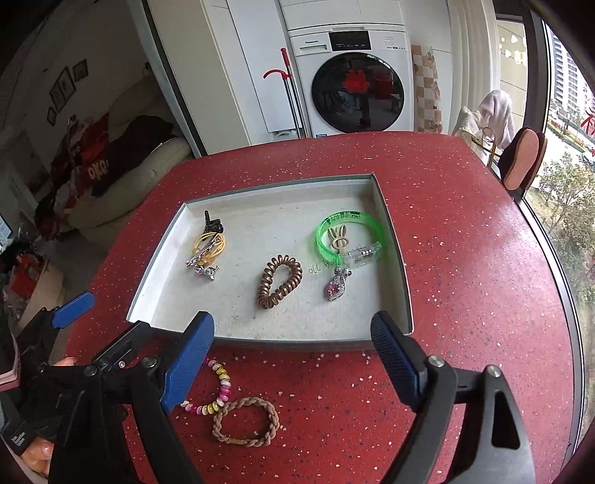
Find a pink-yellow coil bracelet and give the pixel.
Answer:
(219, 387)

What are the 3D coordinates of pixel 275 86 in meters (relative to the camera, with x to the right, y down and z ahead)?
(-0.087, -0.919, 1.011)

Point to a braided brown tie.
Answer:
(245, 421)

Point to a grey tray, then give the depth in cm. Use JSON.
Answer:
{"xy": [394, 238], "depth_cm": 20.1}

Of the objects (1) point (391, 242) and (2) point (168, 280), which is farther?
(2) point (168, 280)

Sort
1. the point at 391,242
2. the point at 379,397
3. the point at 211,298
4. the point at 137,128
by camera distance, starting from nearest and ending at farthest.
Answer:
the point at 379,397, the point at 391,242, the point at 211,298, the point at 137,128

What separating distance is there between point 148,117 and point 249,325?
5.053ft

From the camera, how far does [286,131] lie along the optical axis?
123.7cm

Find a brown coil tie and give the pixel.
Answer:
(279, 281)

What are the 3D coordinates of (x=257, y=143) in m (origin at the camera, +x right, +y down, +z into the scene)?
(-0.179, -0.583, 1.101)

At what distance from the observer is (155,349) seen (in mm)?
217

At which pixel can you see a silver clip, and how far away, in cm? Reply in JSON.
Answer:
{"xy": [208, 246], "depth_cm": 28.3}

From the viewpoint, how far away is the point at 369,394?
15.2 cm

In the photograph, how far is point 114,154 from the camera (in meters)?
0.956

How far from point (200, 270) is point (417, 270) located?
9.55 inches

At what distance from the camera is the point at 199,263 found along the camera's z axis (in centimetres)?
27.0

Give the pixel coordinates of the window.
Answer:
[581, 273]

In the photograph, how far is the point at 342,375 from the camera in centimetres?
16.8

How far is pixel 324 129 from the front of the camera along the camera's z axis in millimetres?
1155

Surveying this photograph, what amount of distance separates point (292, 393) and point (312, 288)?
10.3 centimetres

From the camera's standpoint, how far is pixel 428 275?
0.205m

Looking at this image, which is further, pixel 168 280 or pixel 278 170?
pixel 278 170

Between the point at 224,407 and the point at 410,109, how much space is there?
4.544ft
